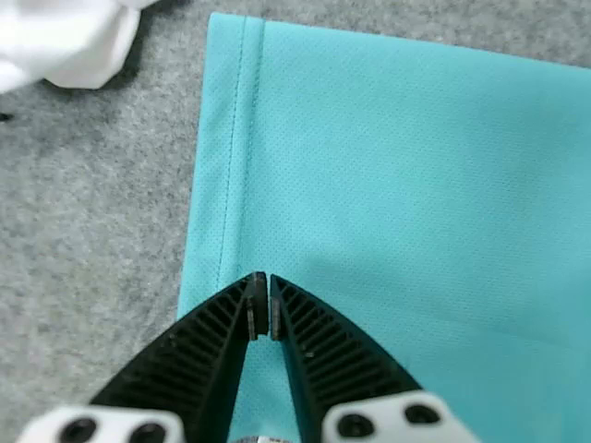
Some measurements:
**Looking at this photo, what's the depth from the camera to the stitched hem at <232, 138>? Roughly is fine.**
Approx. 15 cm

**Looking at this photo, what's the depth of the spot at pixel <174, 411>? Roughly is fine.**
Approx. 8 cm

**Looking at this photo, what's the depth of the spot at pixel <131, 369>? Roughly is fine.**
Approx. 9 cm

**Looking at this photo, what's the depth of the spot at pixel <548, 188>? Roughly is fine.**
Approx. 15 cm

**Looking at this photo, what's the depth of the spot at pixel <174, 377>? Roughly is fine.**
Approx. 9 cm

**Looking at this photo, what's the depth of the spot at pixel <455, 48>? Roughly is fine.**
Approx. 15 cm

